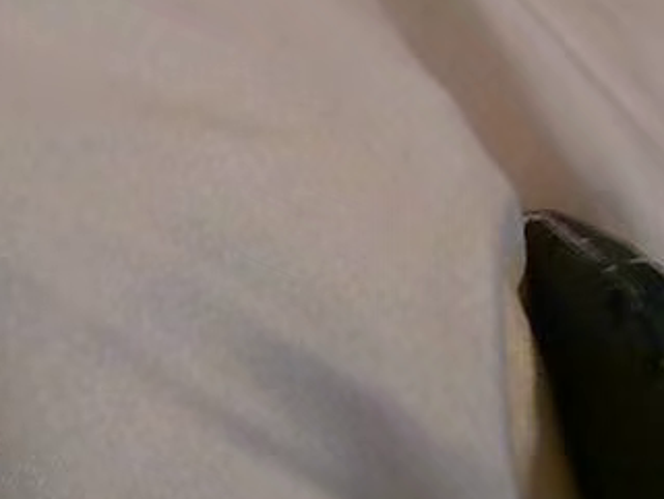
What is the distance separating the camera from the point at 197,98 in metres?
0.07

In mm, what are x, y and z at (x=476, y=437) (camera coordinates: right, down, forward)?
(12, 15, 73)

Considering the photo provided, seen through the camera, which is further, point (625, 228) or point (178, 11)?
point (625, 228)

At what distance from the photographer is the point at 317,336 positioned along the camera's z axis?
0.230ft

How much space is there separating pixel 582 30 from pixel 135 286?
10.2cm

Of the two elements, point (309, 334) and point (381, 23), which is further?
point (381, 23)

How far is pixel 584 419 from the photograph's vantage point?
0.09 m

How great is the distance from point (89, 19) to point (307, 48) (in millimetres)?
24

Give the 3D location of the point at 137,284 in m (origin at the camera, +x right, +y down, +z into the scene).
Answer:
(-0.015, 0.003, 0.065)

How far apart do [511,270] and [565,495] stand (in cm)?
2.2

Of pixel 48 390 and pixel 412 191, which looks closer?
pixel 48 390

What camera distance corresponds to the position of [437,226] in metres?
0.08

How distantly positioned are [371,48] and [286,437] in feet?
0.16

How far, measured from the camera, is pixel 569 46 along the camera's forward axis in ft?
0.40

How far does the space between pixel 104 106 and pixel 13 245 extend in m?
0.01

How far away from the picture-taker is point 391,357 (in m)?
0.07

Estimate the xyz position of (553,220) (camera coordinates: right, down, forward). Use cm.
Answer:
(2.4, -0.3, 9.5)

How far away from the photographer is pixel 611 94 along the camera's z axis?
12.0cm

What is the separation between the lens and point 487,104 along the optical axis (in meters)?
0.11

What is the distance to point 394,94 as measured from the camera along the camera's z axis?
0.09m

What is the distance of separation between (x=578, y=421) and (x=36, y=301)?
0.173 feet
